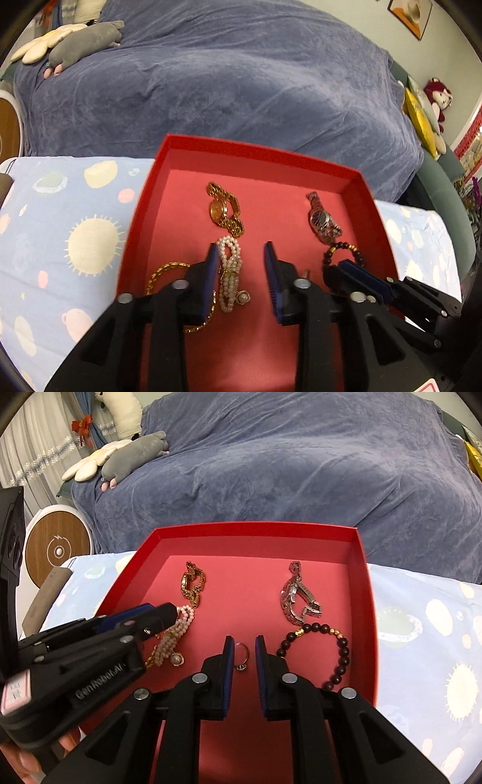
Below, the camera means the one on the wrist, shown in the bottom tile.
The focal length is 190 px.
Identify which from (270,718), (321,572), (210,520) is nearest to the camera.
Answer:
(270,718)

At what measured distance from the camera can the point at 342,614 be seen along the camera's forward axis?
15.6cm

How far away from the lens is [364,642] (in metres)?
0.11

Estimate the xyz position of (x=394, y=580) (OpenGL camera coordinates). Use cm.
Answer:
(16.9, 0.9, -16.3)

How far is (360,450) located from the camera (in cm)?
45.0

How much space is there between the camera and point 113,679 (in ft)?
0.21

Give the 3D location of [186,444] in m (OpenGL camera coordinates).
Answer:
(-0.306, 0.794, -0.827)

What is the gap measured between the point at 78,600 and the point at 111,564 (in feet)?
0.31

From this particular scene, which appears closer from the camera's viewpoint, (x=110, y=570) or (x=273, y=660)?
(x=273, y=660)

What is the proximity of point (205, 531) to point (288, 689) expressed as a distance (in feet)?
0.61

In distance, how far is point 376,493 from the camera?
42.2 centimetres

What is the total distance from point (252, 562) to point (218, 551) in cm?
4.5

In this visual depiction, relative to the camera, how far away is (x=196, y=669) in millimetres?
155

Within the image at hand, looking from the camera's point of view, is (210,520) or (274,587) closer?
(274,587)

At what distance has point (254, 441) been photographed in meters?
0.62

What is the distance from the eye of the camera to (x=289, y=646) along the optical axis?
0.15 m

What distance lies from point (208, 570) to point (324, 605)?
0.13 metres

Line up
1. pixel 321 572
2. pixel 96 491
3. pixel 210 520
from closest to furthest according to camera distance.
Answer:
pixel 321 572 < pixel 210 520 < pixel 96 491

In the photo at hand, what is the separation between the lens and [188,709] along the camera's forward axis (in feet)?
0.20

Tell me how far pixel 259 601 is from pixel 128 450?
1101 millimetres

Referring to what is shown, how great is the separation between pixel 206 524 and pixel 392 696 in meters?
0.25

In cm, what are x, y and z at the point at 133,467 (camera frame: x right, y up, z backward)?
(-57.3, 63.6, -75.9)

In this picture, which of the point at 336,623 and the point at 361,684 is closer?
the point at 361,684
